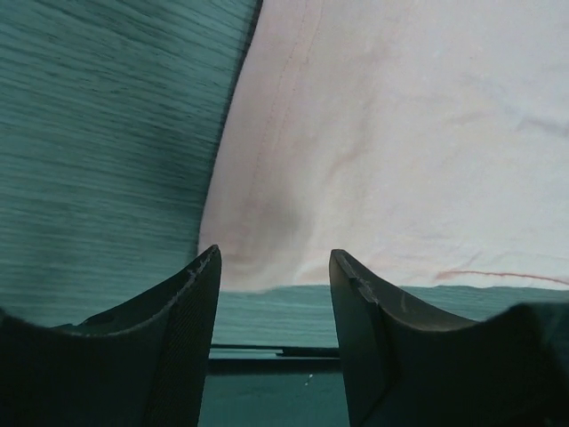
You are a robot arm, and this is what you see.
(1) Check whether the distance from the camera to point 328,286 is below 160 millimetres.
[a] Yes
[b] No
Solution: [b]
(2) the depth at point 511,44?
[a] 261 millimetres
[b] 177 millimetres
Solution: [b]
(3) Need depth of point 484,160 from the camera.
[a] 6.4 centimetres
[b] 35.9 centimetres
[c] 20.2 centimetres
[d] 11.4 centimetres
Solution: [c]
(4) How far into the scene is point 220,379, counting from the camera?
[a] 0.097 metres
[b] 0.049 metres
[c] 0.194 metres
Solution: [c]
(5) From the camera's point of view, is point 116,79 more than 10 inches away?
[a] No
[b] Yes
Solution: [a]
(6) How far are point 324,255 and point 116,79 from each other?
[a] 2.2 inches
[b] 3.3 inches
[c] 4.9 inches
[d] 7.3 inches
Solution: [c]
